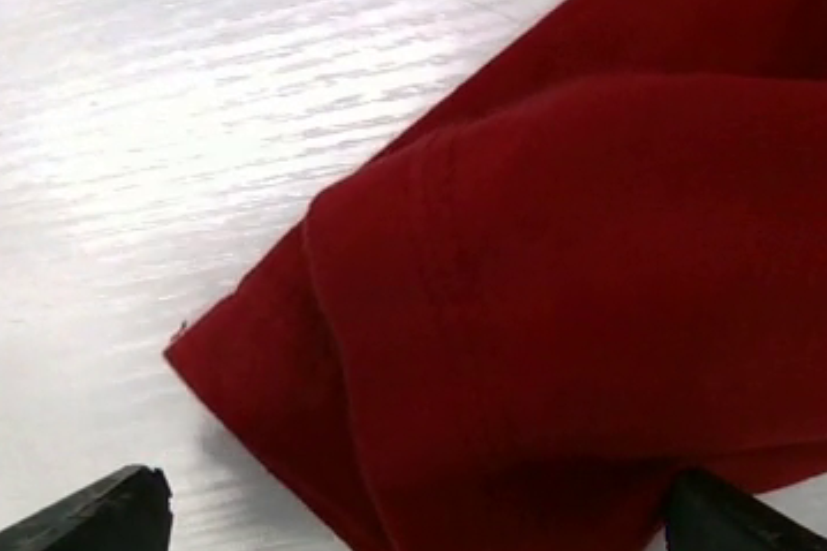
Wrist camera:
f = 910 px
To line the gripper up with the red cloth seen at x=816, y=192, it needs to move 5.5 cm to the right.
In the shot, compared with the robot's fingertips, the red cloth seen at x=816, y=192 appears higher.
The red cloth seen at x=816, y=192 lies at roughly 12.0 cm from the camera.
